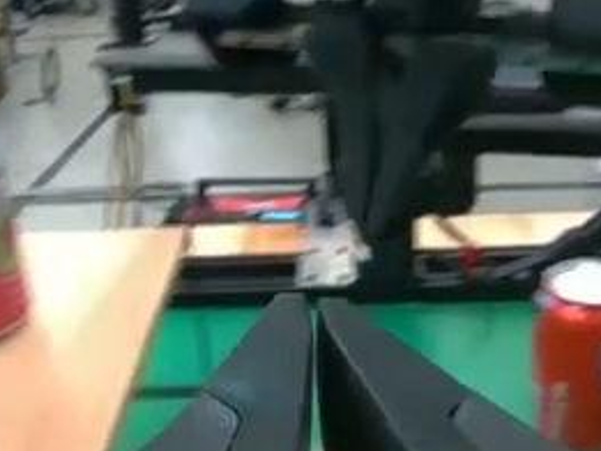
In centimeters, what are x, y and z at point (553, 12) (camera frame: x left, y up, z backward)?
(-9.0, 7.6, -27.1)

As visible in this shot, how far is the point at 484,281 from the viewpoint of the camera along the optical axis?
691 millimetres

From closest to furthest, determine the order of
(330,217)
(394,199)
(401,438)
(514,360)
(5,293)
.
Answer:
(401,438) → (394,199) → (5,293) → (514,360) → (330,217)

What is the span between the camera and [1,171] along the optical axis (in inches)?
15.44

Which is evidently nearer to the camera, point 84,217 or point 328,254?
point 328,254

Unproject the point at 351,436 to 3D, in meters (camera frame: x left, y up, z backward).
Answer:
(-0.005, -0.023, -0.084)

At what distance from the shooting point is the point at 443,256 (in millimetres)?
730

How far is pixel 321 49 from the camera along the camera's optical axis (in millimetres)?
294

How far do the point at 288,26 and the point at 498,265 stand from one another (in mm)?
484

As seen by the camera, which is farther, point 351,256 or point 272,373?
point 351,256

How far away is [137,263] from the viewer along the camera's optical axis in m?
0.49

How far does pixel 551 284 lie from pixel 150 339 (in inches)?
9.95

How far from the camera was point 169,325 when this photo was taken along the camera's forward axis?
68.0 cm

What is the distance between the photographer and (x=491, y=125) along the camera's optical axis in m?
0.95

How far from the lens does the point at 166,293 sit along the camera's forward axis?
0.46m

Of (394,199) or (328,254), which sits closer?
(394,199)

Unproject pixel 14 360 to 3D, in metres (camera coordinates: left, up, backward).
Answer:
(0.154, -0.073, -0.393)

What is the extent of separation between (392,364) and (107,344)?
346mm

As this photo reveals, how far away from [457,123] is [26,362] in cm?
25.3

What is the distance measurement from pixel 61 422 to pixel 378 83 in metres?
0.21

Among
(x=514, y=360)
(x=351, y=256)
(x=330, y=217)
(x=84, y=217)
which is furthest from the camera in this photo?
(x=84, y=217)

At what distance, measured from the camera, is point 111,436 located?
0.34 meters

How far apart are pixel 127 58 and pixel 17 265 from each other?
2.329ft
